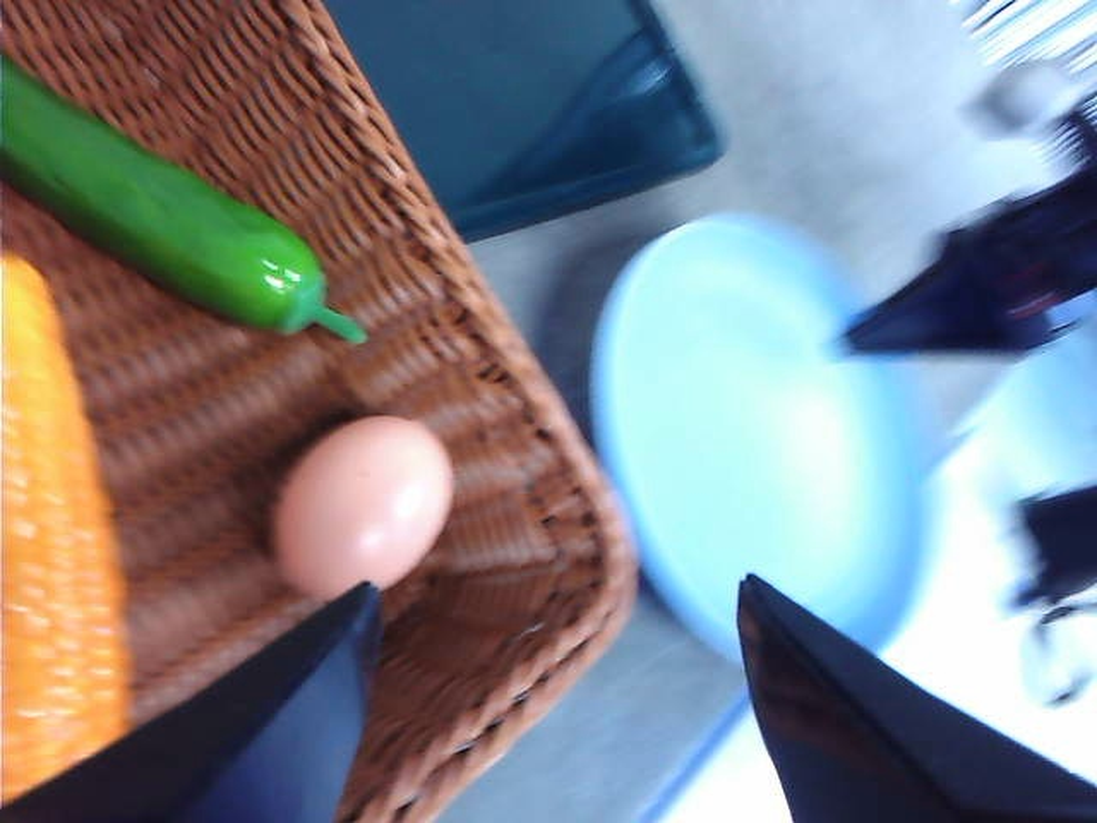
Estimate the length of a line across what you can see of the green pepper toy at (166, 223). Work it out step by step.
Actual span ≈ 3.1 cm
Endpoints: (139, 270), (195, 176)
Span in the image = √((195 − 139)² + (270 − 176)²) = 109 px
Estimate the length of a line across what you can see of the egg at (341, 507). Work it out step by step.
Actual span ≈ 4.7 cm
Endpoints: (276, 507), (449, 507)
Span in the image = 449 − 276 = 173 px
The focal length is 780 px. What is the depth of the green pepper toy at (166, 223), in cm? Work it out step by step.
Depth = focal length × actual span / span in the image = 780 × 3.1 / 109 = 22.2 cm
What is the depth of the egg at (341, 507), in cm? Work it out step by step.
Depth = focal length × actual span / span in the image = 780 × 4.7 / 173 = 21.2 cm
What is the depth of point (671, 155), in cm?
42.0
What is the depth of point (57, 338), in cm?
18.1
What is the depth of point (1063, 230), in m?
0.331
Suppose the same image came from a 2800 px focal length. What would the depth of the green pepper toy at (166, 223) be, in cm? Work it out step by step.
Depth = focal length × actual span / span in the image = 2800 × 3.1 / 109 = 79.6 cm
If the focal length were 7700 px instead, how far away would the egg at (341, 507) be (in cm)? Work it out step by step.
Depth = focal length × actual span / span in the image = 7700 × 4.7 / 173 = 209.2 cm
